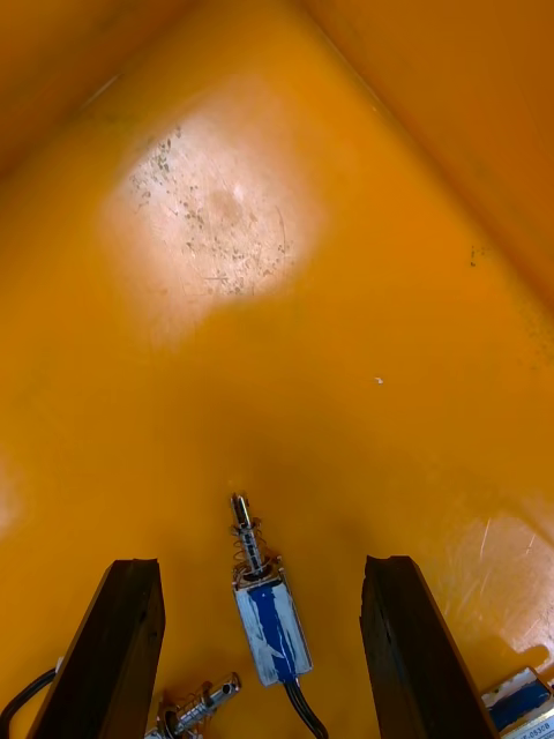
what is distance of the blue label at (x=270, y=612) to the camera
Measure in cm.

Its depth is about 12.5 cm.

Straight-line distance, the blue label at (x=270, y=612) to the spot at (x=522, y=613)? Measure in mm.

Around 83 mm, point to point.

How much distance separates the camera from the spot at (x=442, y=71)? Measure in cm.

It's 10.7 cm away.

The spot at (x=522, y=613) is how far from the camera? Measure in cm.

It's about 14.3 cm away.

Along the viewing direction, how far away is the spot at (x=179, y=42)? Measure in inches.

Around 5.1 in.

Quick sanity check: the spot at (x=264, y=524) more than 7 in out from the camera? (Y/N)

N.

